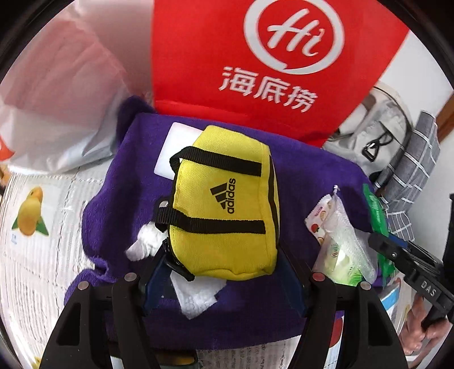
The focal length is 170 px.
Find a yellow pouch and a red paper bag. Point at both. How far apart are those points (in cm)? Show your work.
Yellow pouch: pixel (221, 214), depth ≈ 10.6 cm
Red paper bag: pixel (289, 68), depth ≈ 11.4 cm
Difference in the image plane ≈ 13.6 cm
Depth difference = 11.4 − 10.6 = 0.8 cm
Total distance = √(difference in the image plane² + depth difference²) = √(13.6² + 0.8²) = 13.6 cm
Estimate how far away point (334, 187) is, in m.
0.217
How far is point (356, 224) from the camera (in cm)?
20.3
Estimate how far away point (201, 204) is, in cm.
10.6
